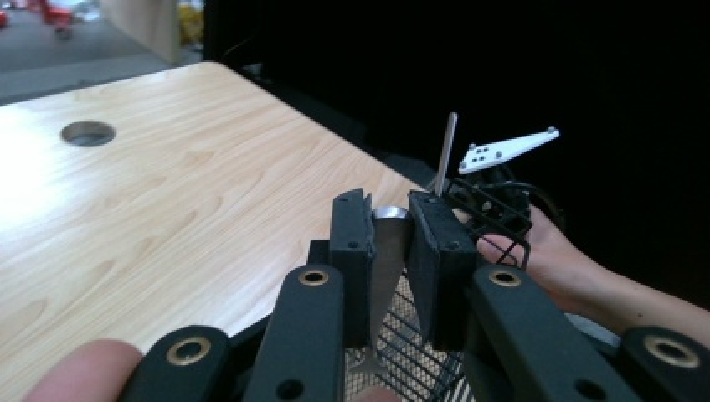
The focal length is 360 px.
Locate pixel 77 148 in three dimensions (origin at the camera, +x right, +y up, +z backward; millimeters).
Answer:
(-290, 56, -378)

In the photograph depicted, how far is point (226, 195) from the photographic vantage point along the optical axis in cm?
38.8

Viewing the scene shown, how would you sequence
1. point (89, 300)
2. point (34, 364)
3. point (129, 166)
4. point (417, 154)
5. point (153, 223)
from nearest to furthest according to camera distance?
point (34, 364), point (89, 300), point (153, 223), point (129, 166), point (417, 154)

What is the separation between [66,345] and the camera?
0.246 metres

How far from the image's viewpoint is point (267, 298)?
1.033ft

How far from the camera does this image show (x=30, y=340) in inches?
9.55

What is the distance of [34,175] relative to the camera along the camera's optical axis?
1.109ft

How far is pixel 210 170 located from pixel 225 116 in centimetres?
11.4

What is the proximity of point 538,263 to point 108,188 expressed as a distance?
0.422 m

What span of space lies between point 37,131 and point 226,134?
190 mm

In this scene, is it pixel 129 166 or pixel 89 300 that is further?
pixel 129 166

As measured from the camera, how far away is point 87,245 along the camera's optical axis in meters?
0.303

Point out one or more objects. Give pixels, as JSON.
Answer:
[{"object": "silver utensil", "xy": [385, 258]}]

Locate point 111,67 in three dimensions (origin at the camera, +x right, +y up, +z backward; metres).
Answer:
(-1.127, 0.617, -1.667)

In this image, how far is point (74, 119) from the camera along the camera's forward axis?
0.406 metres

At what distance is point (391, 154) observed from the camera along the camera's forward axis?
1284 mm

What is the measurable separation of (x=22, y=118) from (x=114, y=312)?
0.271 m

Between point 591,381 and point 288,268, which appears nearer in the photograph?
point 591,381
